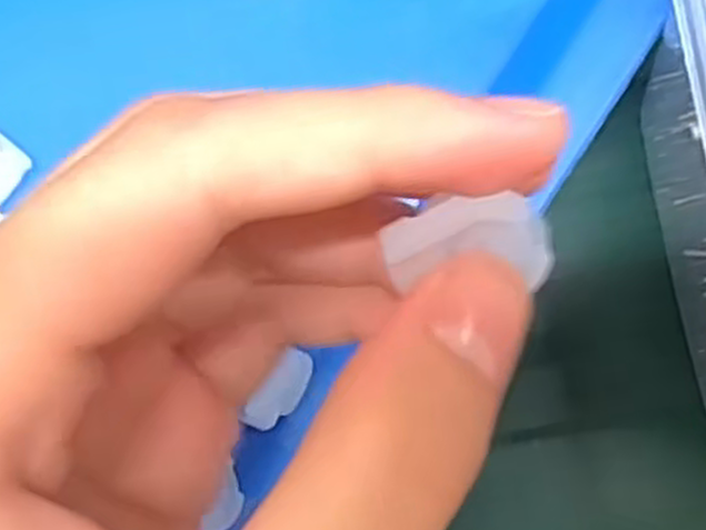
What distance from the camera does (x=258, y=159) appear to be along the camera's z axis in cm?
9.1

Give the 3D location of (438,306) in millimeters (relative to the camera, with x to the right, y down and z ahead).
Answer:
(9, 5, 98)

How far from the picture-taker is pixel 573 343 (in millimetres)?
180

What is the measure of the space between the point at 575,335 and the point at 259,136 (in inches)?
4.22

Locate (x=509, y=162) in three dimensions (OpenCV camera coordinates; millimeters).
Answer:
(17, -11, 100)

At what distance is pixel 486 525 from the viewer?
0.586ft

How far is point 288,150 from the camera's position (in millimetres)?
92

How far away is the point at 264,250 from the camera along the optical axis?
12.4cm

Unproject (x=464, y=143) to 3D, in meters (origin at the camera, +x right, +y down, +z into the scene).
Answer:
(0.012, -0.013, 0.097)

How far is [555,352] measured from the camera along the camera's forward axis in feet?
0.59

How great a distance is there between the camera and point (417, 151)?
96mm

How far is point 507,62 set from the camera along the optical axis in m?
0.19

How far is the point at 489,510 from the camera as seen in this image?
0.18 meters

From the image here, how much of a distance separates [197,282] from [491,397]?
48mm
